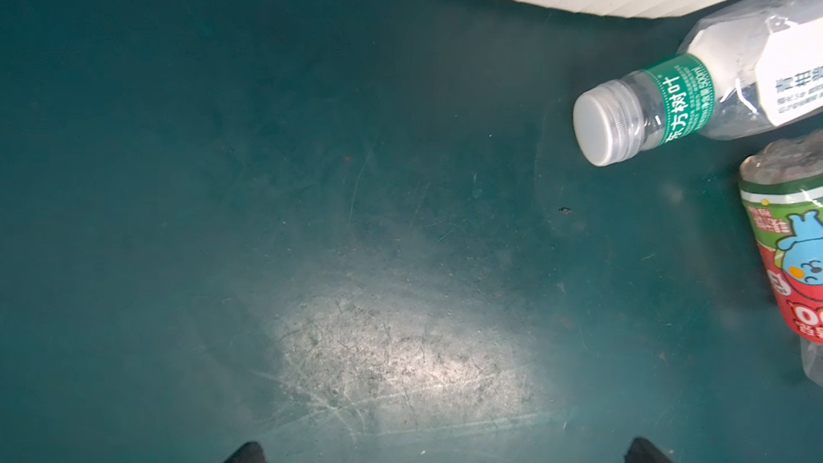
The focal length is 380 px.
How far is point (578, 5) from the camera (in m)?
0.19
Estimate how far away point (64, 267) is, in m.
0.19
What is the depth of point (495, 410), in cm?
25.5
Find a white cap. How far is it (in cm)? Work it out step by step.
Location: (608, 120)
Edges: (596, 86), (621, 160)
Span in the image = sqrt((621 - 596)**2 + (160 - 86)**2) = 78 px
Physical span ~ 3.9 cm
Distance = focal length * physical span / span in the image = 380 * 3.9 / 78 = 19.0 cm
